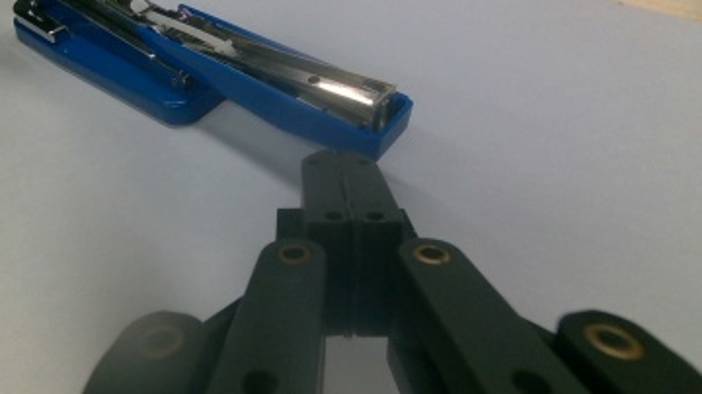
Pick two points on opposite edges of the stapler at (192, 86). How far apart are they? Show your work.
Actual size ≈ 4.6 cm
Opposite edges: (177, 124), (221, 19)
Apparent size = √((221 − 177)² + (124 − 19)²) = 114 px
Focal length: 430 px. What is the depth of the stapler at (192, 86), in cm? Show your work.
Depth = focal length × actual size ÷ apparent size = 430 × 4.6 ÷ 114 = 17.4 cm
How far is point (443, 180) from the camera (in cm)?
15.8
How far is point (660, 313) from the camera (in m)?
0.12
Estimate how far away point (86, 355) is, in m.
0.12
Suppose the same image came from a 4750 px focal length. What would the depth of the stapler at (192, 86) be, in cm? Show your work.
Depth = focal length × actual size ÷ apparent size = 4750 × 4.6 ÷ 114 = 191.7 cm
